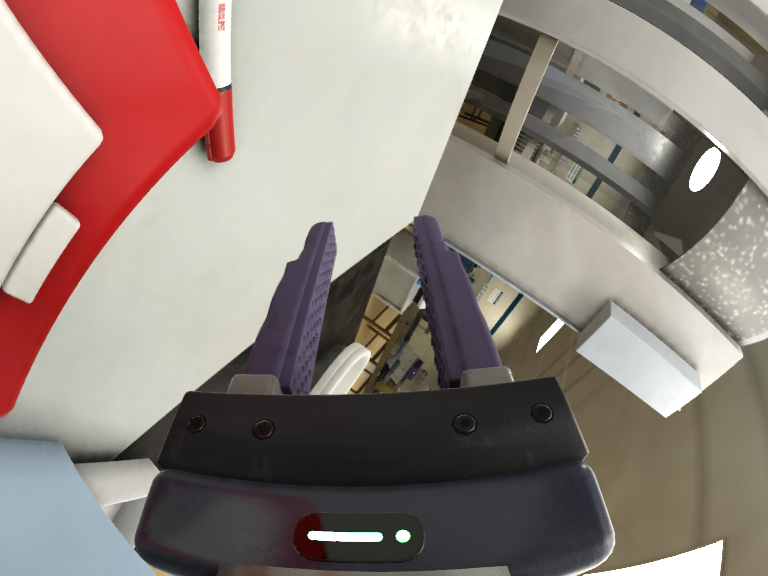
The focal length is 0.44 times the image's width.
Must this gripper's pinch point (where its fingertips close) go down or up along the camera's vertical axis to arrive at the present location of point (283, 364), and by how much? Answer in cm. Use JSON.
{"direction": "down", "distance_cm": 4.7}

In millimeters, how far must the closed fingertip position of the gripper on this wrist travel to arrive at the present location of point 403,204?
411

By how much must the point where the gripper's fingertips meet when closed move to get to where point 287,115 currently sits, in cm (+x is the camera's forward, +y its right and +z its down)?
(5.8, -6.7, -10.1)

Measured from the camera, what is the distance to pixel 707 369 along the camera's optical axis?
1.129m

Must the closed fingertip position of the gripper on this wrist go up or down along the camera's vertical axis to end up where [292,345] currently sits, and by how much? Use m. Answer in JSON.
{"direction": "down", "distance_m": 0.043}

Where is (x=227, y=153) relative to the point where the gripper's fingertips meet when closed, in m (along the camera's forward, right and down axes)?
(0.013, -0.089, -0.054)

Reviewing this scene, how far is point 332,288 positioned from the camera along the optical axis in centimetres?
53.6

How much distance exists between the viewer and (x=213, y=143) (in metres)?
0.170

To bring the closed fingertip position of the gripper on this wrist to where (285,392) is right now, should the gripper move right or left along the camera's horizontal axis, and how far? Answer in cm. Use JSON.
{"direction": "left", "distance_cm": 2.0}

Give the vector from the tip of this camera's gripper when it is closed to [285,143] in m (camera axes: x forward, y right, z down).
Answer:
(0.076, -0.072, -0.086)

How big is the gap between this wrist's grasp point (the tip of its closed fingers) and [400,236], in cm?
381.6

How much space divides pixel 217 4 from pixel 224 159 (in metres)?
0.094

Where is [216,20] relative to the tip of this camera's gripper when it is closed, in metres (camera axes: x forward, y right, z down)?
(-0.051, -0.077, -0.103)

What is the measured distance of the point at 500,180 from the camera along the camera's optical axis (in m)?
1.369

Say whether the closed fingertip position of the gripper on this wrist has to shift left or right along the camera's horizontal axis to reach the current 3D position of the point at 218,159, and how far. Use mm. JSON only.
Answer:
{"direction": "left", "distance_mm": 95}

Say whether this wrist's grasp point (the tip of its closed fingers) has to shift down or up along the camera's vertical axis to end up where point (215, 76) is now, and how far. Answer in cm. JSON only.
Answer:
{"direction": "up", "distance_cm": 8.4}

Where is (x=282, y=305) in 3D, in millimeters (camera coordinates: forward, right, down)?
(106, -33, 6)

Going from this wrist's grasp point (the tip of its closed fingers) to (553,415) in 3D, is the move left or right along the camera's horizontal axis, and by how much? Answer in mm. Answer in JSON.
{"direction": "right", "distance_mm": 36}
